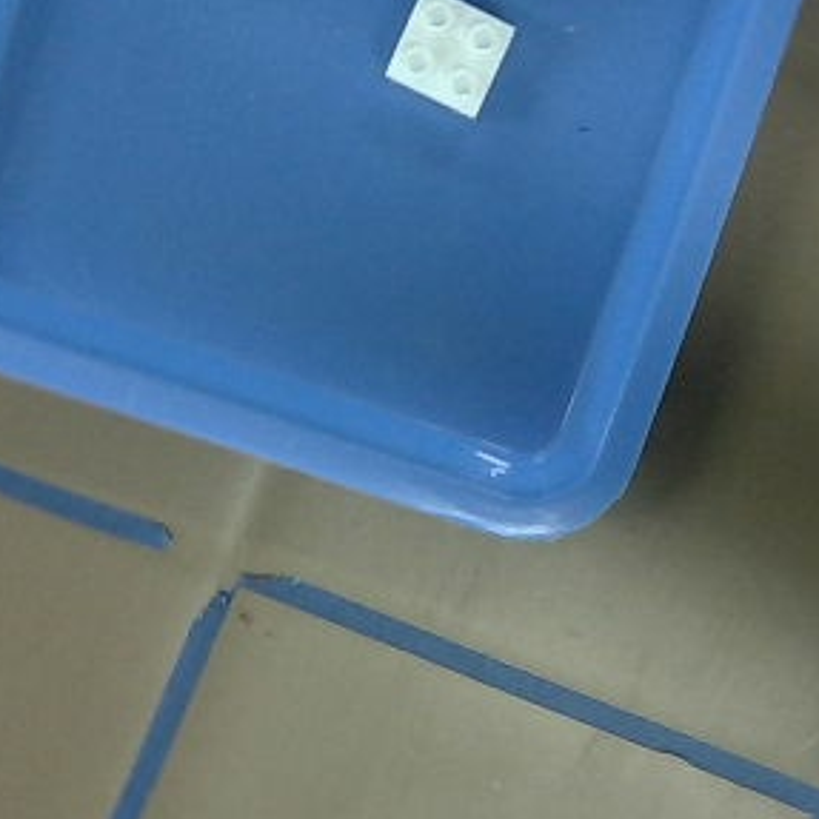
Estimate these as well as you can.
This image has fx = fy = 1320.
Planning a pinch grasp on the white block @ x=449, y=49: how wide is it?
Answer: About 3.2cm across.
